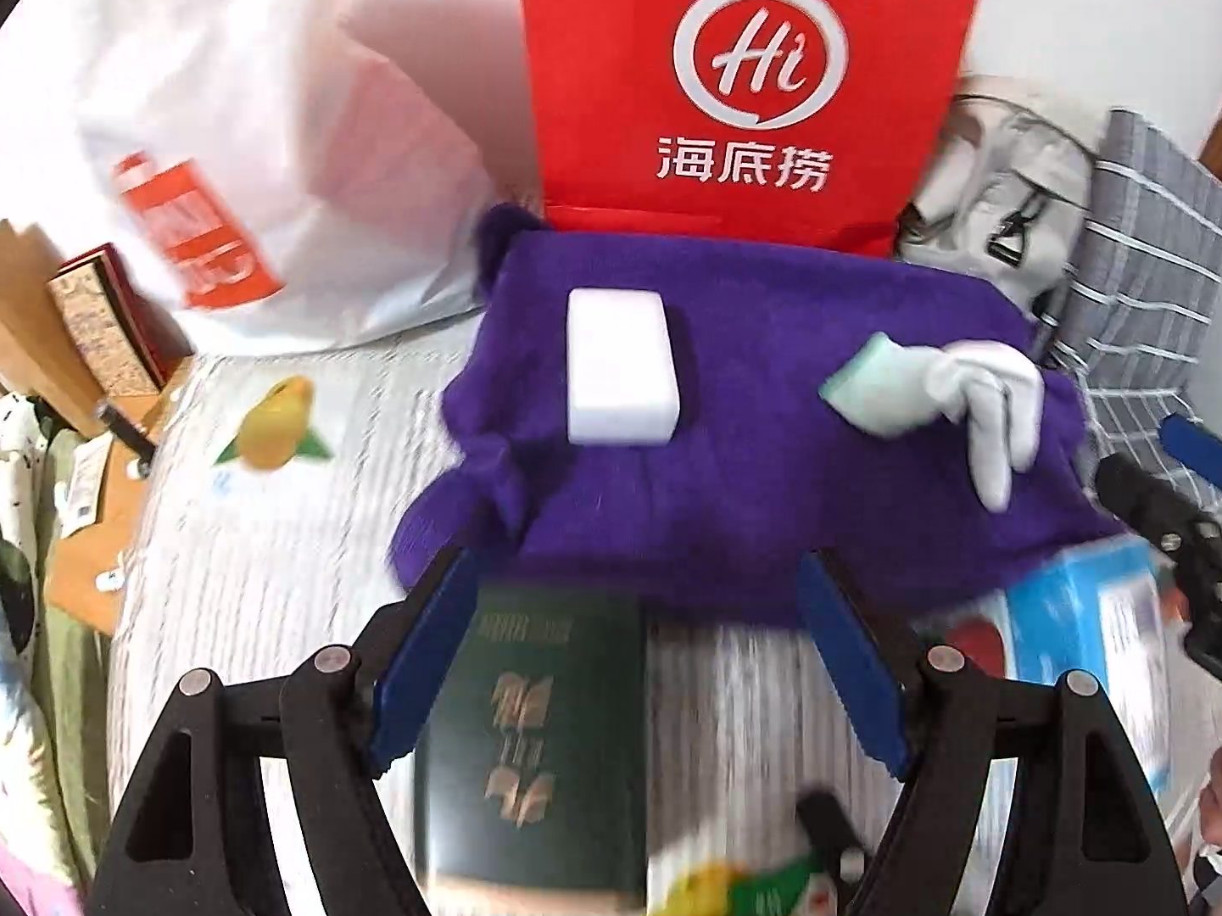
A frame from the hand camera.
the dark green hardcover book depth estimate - 13.7 centimeters
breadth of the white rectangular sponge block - 5.1 centimeters
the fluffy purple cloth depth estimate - 27.0 centimeters
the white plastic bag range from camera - 13.2 centimeters
